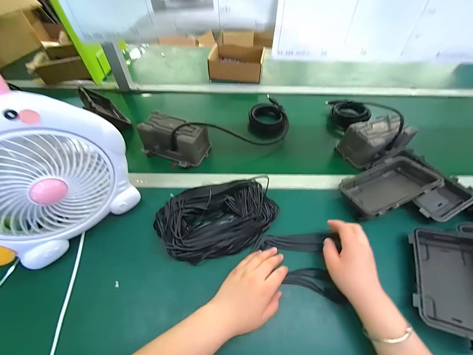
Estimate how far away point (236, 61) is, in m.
0.801
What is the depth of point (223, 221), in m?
0.379
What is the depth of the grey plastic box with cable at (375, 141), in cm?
54.1
